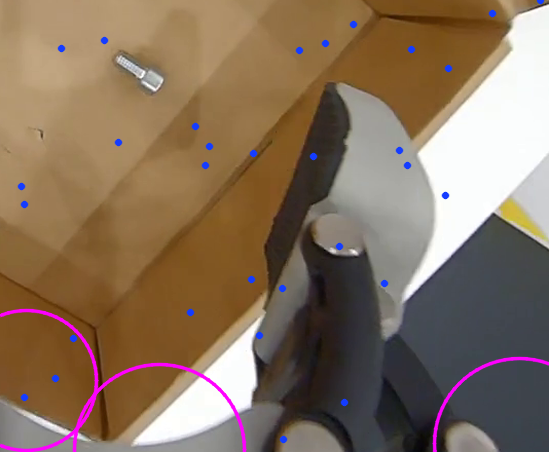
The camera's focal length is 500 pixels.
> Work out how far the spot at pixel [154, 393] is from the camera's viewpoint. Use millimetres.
about 201 mm
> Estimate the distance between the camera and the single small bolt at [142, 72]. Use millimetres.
about 192 mm
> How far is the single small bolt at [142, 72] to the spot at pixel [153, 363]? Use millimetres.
about 120 mm
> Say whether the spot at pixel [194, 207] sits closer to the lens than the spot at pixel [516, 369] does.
yes
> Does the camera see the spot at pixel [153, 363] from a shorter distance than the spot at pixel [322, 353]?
no
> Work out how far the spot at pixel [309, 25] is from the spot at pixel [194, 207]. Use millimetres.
about 99 mm
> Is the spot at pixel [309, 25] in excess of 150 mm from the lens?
yes
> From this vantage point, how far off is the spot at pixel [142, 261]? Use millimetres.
about 242 mm
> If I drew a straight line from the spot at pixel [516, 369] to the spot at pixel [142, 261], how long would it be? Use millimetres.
about 791 mm
